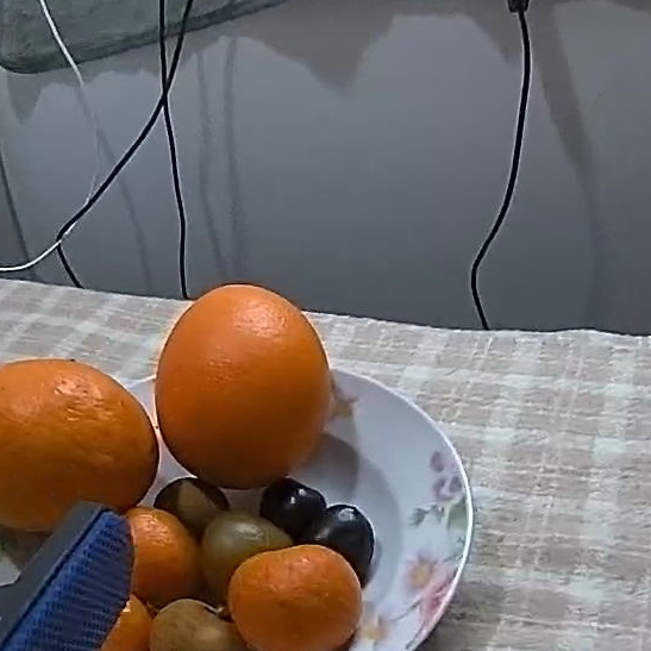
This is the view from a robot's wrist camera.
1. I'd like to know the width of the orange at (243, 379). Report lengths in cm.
~6.4 centimeters
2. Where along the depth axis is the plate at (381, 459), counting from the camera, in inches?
~10.9 inches
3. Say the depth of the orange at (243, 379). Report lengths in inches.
~9.6 inches
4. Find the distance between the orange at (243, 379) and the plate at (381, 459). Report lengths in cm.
~6.5 centimeters
